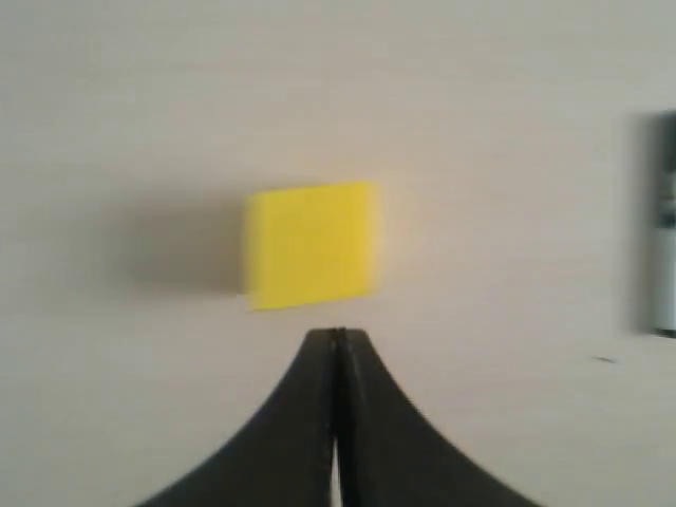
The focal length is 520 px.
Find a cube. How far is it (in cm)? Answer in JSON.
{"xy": [308, 235], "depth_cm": 26.0}
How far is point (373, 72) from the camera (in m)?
0.32
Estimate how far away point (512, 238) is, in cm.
32.2
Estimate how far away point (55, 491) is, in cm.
31.9
